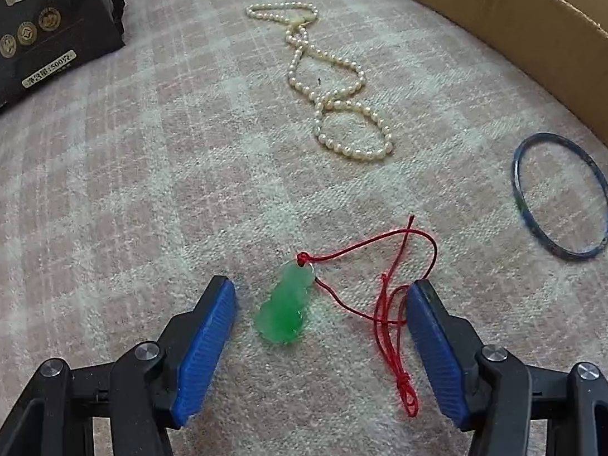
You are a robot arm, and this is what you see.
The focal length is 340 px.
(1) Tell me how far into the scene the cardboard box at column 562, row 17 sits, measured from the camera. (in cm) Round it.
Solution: 13 centimeters
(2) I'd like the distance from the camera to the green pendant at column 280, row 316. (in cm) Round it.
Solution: 11 centimeters
